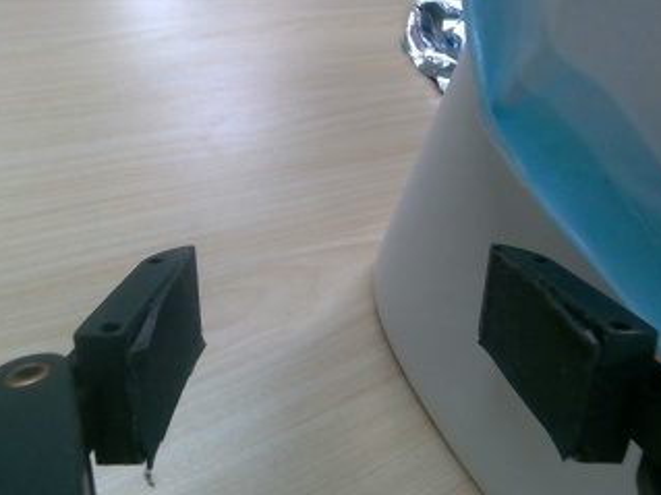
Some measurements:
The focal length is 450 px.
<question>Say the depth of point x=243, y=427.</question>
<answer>17.2 cm</answer>
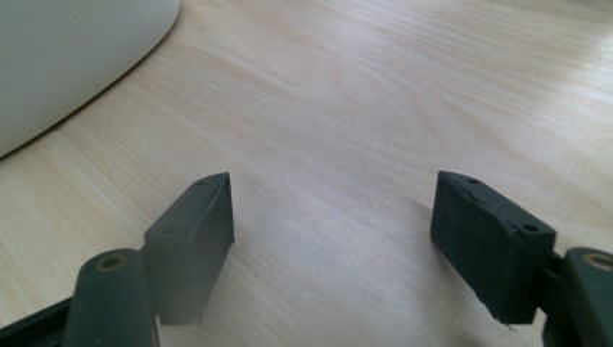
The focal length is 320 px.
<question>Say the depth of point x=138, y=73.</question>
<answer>16.3 cm</answer>
